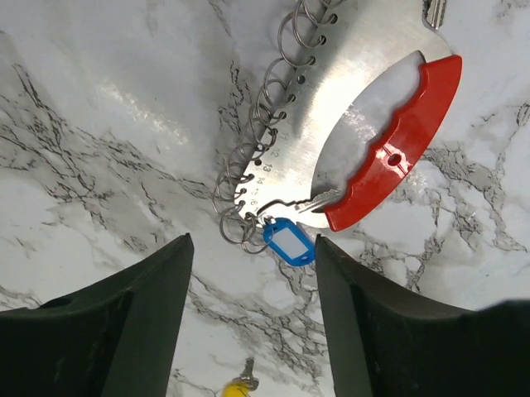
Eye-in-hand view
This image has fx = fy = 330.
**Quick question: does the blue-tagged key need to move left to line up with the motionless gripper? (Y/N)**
Y

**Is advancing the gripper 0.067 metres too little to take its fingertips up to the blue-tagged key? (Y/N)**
N

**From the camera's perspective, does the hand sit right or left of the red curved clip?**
left

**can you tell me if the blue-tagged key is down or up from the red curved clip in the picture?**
down

